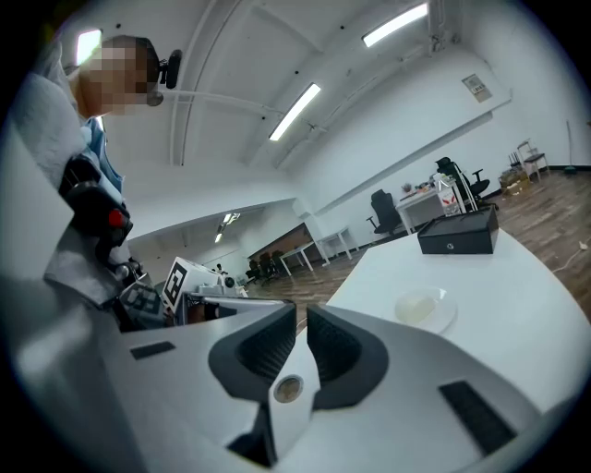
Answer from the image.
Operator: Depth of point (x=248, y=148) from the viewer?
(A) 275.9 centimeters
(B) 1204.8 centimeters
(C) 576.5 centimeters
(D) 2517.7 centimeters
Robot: (A) 275.9 centimeters
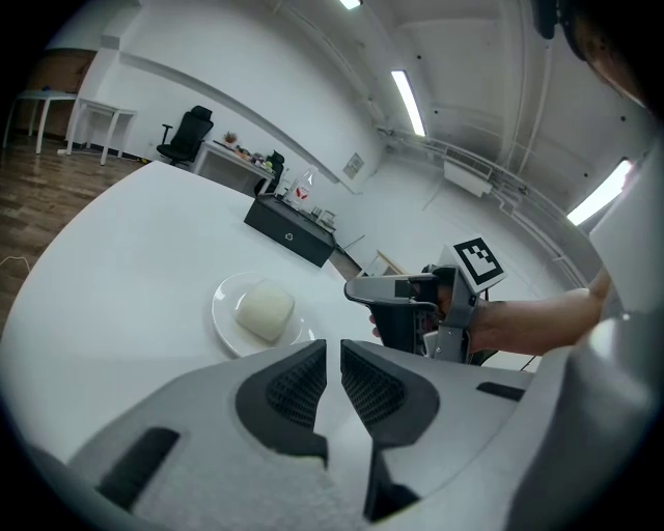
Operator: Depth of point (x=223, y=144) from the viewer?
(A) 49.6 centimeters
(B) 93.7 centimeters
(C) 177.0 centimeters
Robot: (C) 177.0 centimeters
